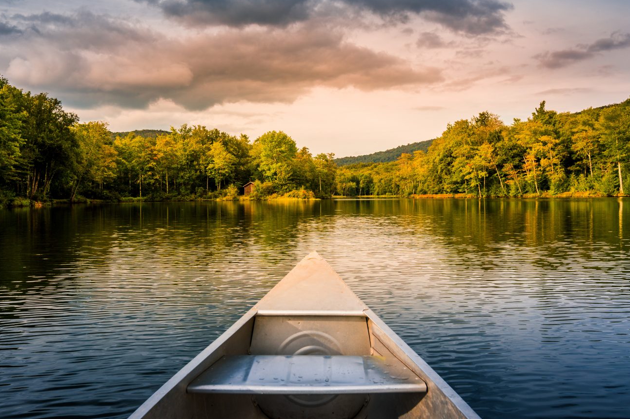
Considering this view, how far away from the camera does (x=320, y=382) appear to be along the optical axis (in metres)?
3.78

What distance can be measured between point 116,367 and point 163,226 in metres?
23.4

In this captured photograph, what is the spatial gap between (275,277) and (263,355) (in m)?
7.69

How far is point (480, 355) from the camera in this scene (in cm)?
647

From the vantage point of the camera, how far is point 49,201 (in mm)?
59870

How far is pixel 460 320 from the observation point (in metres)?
8.23

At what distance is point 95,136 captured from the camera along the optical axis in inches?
2972

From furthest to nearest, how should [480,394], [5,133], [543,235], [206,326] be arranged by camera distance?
[5,133] → [543,235] → [206,326] → [480,394]

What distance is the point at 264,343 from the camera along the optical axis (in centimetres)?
516

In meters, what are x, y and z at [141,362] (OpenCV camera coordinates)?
(-2.62, 2.31, 6.18)

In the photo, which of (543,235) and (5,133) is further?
(5,133)

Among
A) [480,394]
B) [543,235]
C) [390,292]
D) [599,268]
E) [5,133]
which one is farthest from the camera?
[5,133]

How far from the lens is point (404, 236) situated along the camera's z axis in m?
22.4

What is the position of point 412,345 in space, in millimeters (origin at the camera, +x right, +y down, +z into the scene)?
(1605, 2257, 6840)

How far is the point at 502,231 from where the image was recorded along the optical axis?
2411 cm

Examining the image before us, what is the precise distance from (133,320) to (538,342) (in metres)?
7.50

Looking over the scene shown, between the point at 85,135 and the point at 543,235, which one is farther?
the point at 85,135

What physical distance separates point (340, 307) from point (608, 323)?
583 cm

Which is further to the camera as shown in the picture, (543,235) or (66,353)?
(543,235)

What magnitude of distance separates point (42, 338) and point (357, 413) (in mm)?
6077

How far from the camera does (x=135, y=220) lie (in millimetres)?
33676

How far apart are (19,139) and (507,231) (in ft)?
165

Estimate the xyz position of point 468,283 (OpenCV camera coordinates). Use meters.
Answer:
(4.23, 2.05, 11.42)
